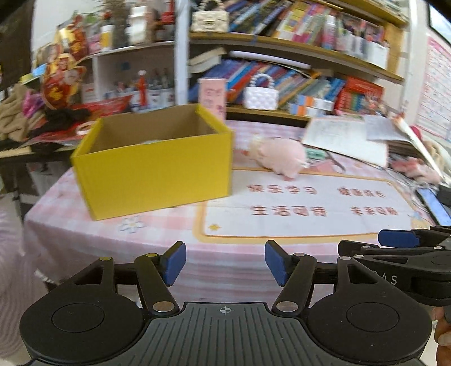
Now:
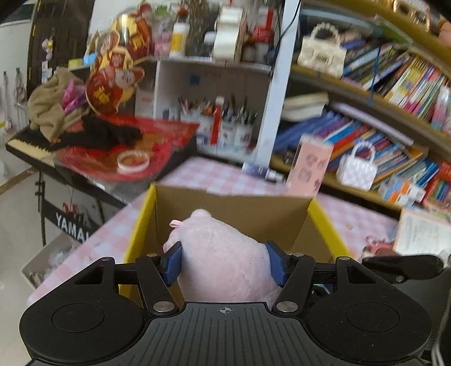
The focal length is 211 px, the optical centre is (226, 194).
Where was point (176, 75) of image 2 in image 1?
[110, 65]
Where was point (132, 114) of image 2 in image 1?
[80, 103]
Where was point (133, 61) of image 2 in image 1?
[76, 62]
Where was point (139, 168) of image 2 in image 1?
hidden
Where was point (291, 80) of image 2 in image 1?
[192, 45]
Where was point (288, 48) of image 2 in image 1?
[183, 22]
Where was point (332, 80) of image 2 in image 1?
[222, 35]
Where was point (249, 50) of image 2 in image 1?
[160, 32]
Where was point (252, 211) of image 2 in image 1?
[160, 119]
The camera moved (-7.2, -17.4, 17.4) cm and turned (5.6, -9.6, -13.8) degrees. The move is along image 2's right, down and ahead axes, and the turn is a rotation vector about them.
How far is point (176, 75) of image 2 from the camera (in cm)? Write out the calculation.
Same point in image 1: (110, 65)
Lens distortion: too large to triangulate
Depth by eye ≈ 70.8 cm
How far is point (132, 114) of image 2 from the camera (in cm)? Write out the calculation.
Same point in image 1: (80, 103)
Lens distortion: too large to triangulate
Depth by eye ≈ 75.4 cm
